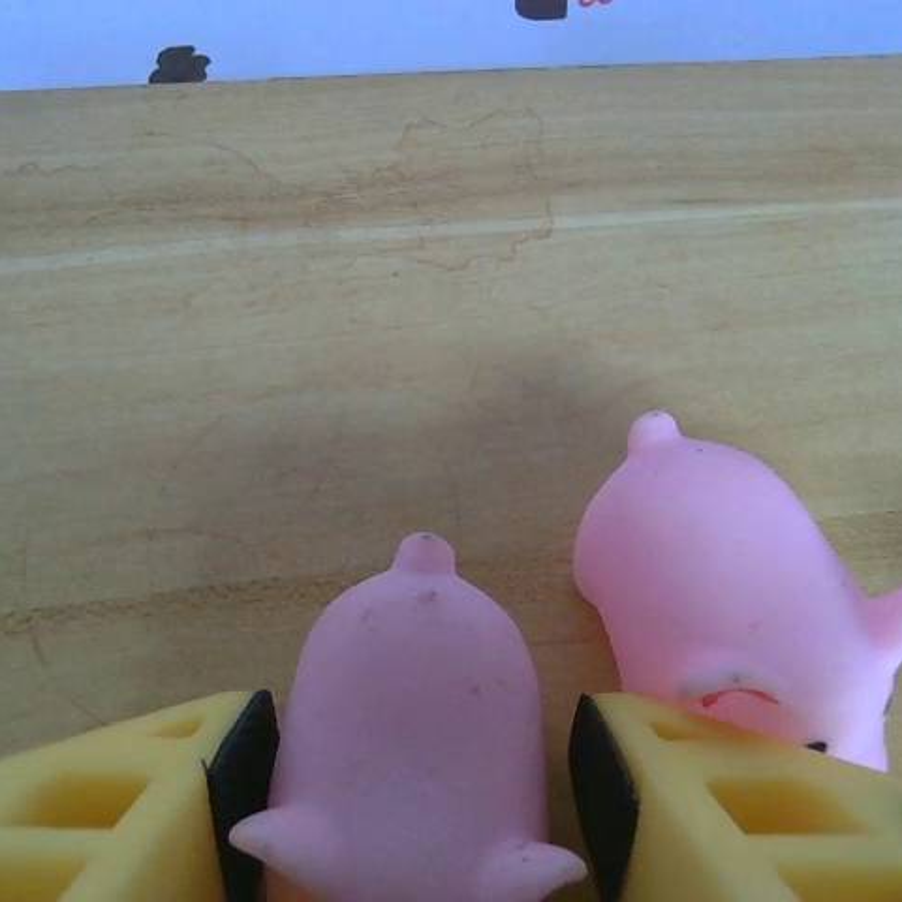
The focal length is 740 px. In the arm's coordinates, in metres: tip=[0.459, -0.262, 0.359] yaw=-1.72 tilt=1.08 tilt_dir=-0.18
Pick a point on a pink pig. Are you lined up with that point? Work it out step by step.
Pink pig: pixel (414, 733)
Spot straight below the gripper: (425, 681)
Gap right in the image ≈ -0.003 m
Gap up in the image ≈ -0.009 m
Image right, in the arm's axes = (cos(yaw), sin(yaw)) = (cos(-1.72), sin(-1.72)) = (-0.149, -0.989)
Image up, in the arm's axes = (-sin(yaw), cos(yaw)) = (0.989, -0.149)
Move = gap right × image right + gap up × image up = -0.003 × (-0.149, -0.989) + (-0.009) × (0.989, -0.149) = (-0.008, 0.004) m
New position = tip + move = (0.459, -0.262) + (-0.008, 0.004) = (0.451, -0.258) m
Distance to move = √((-0.008)² + 0.004²) = 0.009 m
Lined up (within 0.02 m)? 0.009 < 0.02, so yes
